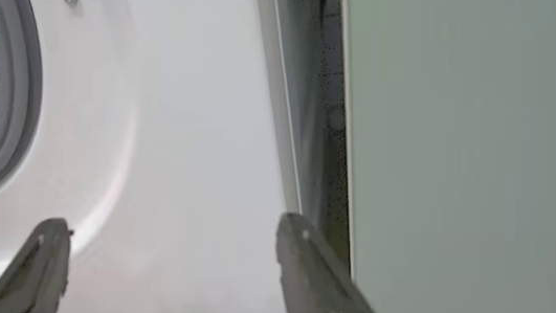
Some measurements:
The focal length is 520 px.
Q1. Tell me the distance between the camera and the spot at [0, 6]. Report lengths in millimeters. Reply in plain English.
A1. I'd estimate 262 mm.

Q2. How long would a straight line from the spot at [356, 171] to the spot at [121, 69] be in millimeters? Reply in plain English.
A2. About 146 mm.

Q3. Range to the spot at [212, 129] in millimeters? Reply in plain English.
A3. Depth: 286 mm.

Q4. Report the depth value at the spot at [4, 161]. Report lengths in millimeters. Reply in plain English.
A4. Roughly 340 mm from the viewpoint.

